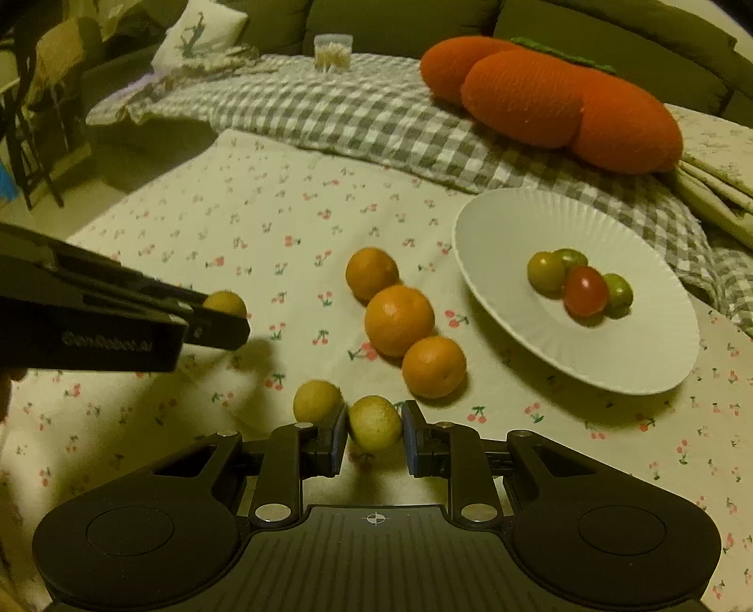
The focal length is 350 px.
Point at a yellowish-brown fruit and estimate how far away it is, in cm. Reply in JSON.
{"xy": [375, 422], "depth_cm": 12.7}
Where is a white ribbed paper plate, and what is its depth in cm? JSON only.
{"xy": [641, 353], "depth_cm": 19.4}
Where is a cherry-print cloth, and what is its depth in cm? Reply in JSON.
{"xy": [257, 217], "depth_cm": 30.9}
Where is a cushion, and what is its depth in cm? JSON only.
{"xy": [401, 28], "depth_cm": 66.5}
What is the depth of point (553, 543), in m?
0.045
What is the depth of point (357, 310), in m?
0.234
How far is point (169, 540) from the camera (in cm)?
4.3
